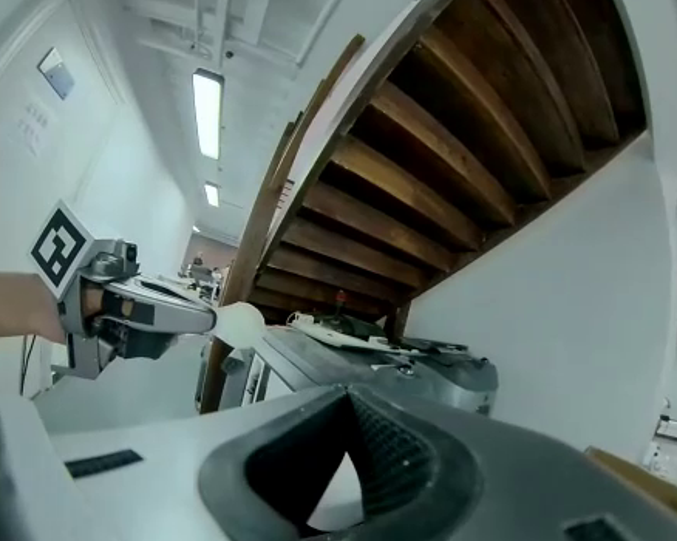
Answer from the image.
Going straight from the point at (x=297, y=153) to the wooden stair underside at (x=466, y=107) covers 1.00 m.
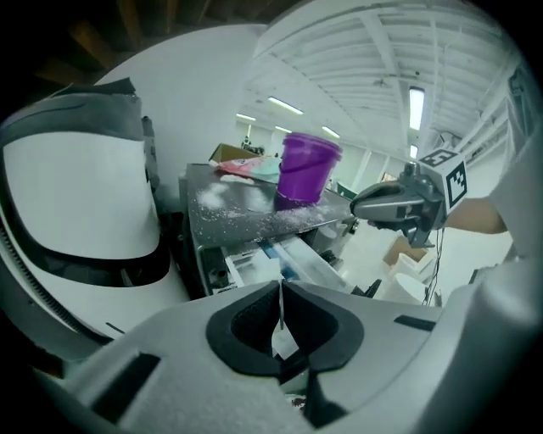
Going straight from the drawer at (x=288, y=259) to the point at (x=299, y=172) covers 0.20 m.
